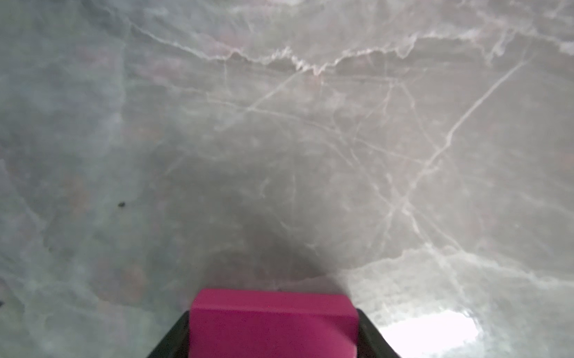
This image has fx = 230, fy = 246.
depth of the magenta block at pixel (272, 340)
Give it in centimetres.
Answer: 7.8
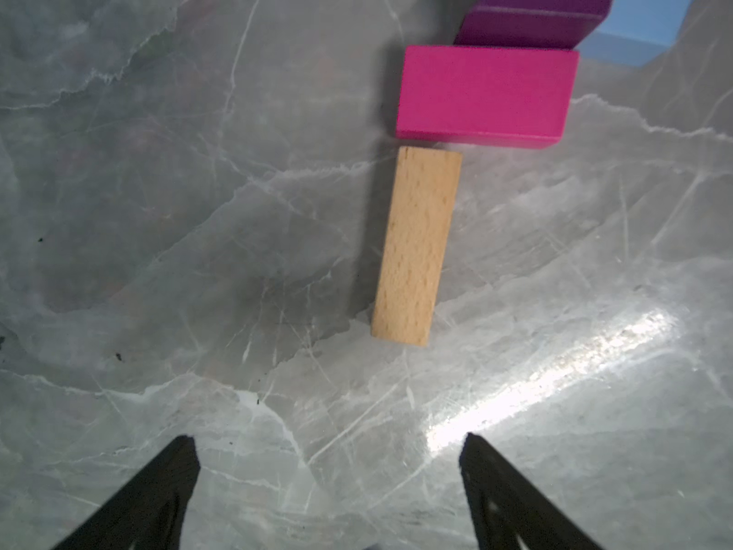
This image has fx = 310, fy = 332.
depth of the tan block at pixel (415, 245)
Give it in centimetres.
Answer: 13.1
